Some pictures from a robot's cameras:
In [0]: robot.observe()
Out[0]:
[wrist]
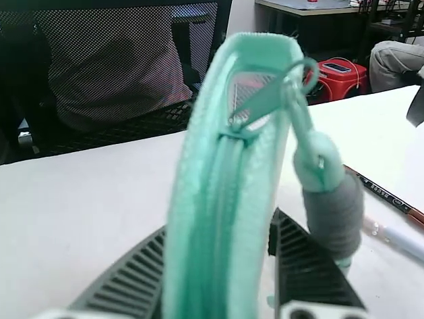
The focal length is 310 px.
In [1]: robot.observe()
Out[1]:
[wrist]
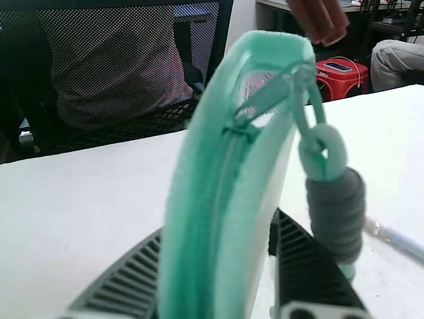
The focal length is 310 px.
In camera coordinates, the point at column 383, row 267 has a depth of 12.1 inches.
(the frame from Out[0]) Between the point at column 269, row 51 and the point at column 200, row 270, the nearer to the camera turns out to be the point at column 200, row 270.
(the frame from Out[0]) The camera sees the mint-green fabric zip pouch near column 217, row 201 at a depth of 4.1 inches.
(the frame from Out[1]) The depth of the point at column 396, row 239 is 13.0 inches.
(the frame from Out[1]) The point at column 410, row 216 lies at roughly 14.3 inches from the camera.
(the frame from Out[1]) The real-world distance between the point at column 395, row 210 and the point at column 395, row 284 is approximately 4.2 inches.
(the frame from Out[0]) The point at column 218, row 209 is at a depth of 4.1 inches.
